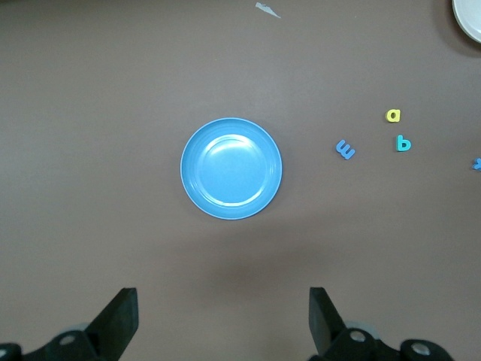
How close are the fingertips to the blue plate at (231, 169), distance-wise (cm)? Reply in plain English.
Measured from the fingertips, the blue plate at (231, 169) is 42.9 cm away.
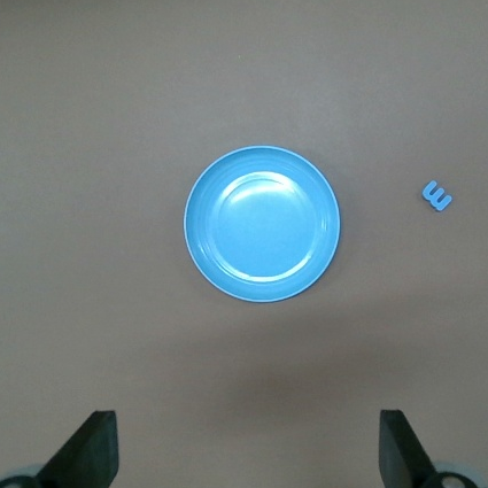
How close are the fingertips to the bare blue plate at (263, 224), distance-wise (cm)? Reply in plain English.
Measured from the fingertips, the bare blue plate at (263, 224) is 42.9 cm away.
